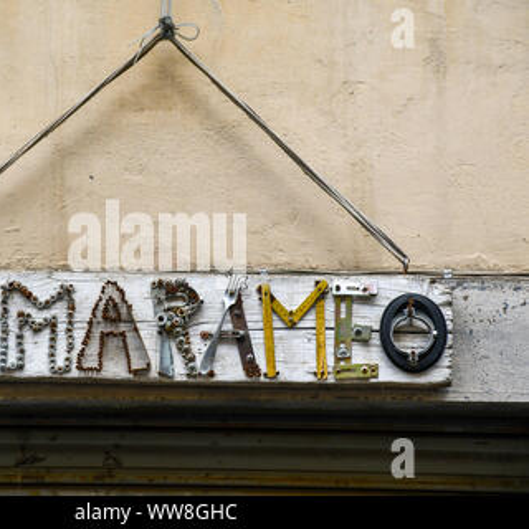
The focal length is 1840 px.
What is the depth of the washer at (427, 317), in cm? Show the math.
Edges: (413, 293), (413, 373)
True size ≈ 28.5 cm
Size in the image = 373 - 293 = 80 px
Distance = focal length × true size / size in the image = 1840 × 28.5 / 80 = 655.5 cm
